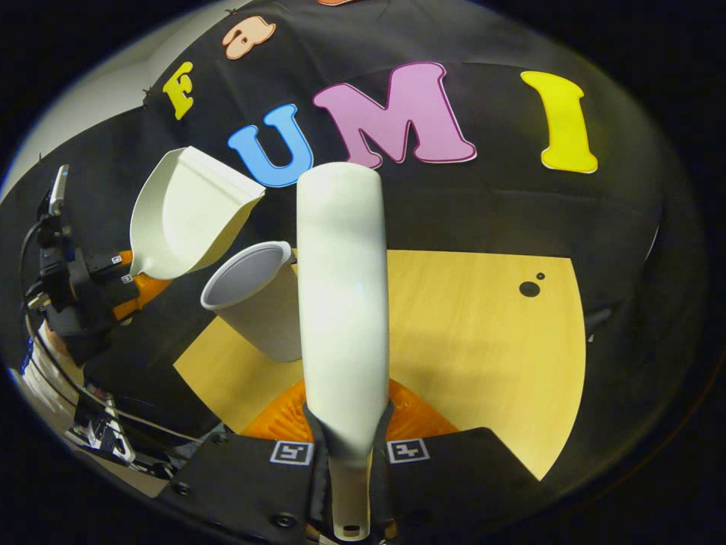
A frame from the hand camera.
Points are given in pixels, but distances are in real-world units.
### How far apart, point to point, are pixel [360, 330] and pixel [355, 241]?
around 4.0 cm

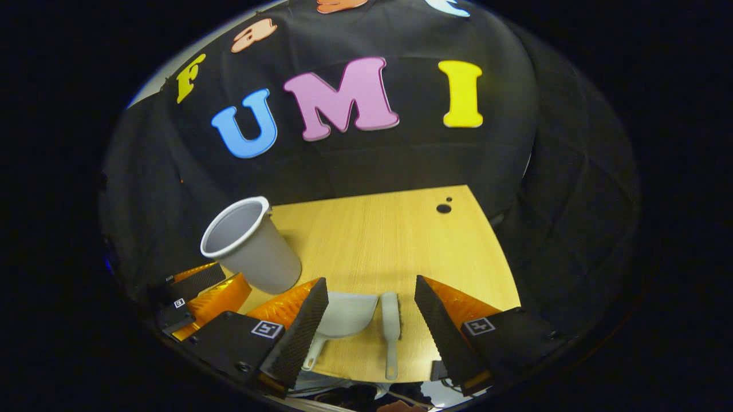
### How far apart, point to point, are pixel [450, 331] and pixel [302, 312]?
around 9.0 cm

